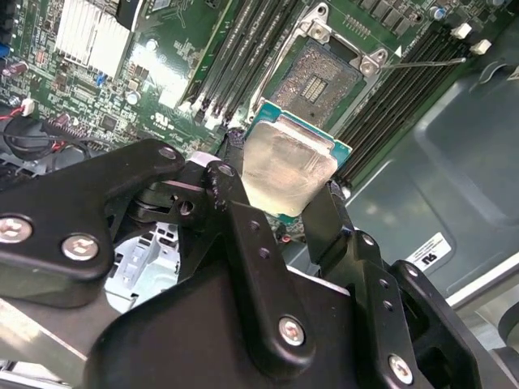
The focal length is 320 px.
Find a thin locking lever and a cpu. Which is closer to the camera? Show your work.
Thin locking lever: pixel (431, 63), depth ≈ 23.5 cm
Cpu: pixel (285, 165), depth ≈ 14.4 cm
Comparison: 14.4 < 23.5
Answer: cpu
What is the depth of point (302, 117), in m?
0.264
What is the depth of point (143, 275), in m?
0.261
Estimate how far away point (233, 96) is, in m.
0.255
